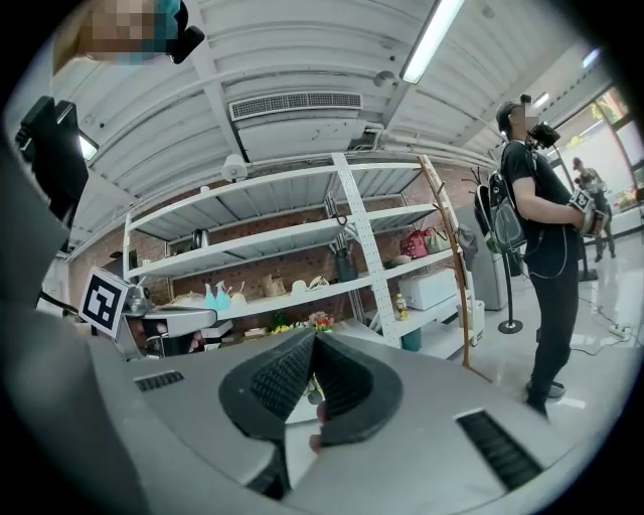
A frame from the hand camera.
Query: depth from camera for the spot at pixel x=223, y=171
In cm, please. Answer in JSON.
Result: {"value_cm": 100.1}
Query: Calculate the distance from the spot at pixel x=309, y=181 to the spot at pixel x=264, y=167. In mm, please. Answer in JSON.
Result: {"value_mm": 880}
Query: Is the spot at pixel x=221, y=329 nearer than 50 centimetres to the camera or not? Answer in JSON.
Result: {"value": false}
